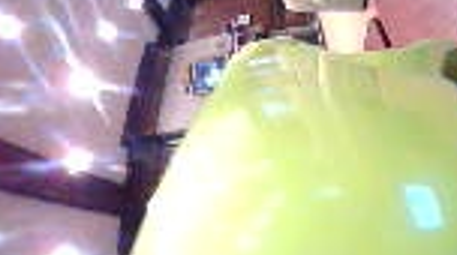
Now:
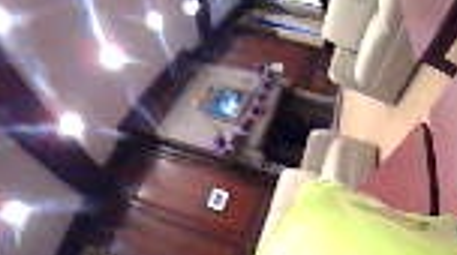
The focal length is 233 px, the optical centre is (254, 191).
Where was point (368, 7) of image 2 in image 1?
out of view
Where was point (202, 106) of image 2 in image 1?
[189, 87]
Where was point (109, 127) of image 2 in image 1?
[112, 146]
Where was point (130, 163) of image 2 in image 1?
[149, 169]
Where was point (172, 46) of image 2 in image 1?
[136, 45]
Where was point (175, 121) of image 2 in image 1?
[171, 113]
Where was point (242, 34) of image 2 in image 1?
[197, 3]
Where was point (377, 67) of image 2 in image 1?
out of view
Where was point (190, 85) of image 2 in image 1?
[170, 73]
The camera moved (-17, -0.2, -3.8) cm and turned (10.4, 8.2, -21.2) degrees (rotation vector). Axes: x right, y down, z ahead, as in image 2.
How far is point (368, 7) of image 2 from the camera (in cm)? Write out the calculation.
Match in image 1: out of view, so can't triangulate
Depth ~ 146.8 cm
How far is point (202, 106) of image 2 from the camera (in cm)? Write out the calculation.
Match in image 1: (189, 87)
Lens distortion: too large to triangulate
Depth ~ 433.3 cm
